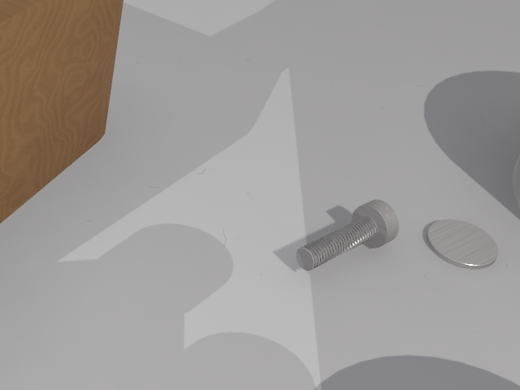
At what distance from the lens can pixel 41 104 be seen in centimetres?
32.5

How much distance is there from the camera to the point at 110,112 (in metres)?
0.40

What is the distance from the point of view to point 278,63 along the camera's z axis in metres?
0.45

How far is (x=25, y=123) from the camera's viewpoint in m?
0.32

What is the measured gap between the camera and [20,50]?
300mm

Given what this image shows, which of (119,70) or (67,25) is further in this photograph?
(119,70)

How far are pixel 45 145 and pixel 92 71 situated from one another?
1.18 inches

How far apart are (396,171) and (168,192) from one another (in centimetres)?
9.2

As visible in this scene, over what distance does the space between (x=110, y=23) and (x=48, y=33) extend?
0.132ft

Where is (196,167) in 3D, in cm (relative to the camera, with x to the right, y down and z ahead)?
(-2.3, -1.0, 37.8)

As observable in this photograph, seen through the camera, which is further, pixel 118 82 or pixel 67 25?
pixel 118 82

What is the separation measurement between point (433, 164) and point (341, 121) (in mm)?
41

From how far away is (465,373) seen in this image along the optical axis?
1.048ft

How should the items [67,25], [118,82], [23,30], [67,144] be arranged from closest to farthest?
[23,30] < [67,25] < [67,144] < [118,82]

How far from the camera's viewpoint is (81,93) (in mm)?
350

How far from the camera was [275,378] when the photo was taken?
30.2 centimetres

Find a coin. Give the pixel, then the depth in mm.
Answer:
(461,244), 369 mm

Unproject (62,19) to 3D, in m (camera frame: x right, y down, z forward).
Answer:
(-0.059, -0.052, 0.316)
